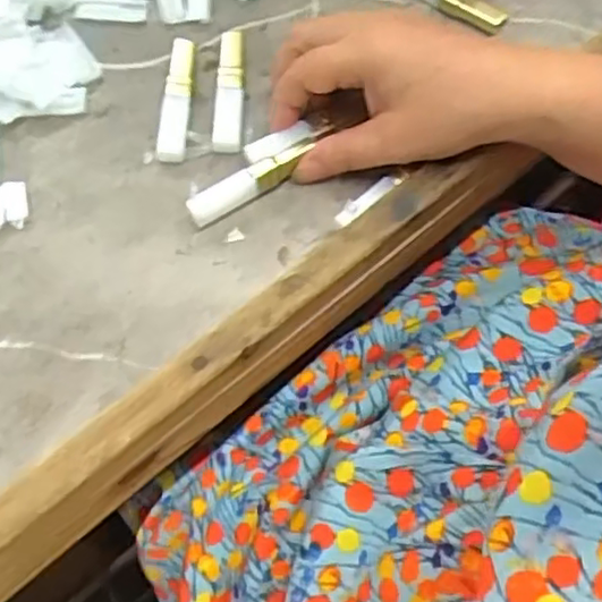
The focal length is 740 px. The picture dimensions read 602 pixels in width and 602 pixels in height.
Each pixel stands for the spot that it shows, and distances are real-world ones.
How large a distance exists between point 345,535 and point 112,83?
10.64 inches

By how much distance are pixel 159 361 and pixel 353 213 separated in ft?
0.382

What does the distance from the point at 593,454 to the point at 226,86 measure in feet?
0.857

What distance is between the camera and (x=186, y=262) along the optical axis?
367 mm

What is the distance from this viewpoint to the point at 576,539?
0.240 metres

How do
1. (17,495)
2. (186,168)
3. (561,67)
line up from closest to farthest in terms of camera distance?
(17,495) → (561,67) → (186,168)

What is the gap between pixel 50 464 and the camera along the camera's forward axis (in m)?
0.299

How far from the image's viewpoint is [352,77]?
0.355 m

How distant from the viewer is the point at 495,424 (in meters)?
0.336

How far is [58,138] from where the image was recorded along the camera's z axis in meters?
0.387

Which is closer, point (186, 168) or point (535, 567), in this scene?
point (535, 567)

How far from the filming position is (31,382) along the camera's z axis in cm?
33.6

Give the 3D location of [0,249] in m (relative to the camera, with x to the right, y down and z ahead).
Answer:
(-0.150, -0.025, 0.363)

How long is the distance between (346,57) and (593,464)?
0.214m

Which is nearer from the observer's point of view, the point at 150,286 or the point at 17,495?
the point at 17,495

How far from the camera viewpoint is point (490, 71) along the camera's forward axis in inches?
13.56

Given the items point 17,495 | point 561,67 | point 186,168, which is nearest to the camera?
point 17,495

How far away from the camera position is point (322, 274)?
1.123ft

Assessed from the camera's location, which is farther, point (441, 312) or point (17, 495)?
point (441, 312)

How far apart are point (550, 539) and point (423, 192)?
178 mm

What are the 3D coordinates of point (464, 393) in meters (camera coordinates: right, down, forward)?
(0.083, 0.048, 0.382)

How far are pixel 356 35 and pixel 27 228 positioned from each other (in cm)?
18.9

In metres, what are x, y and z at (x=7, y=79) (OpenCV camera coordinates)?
(-0.156, -0.117, 0.385)
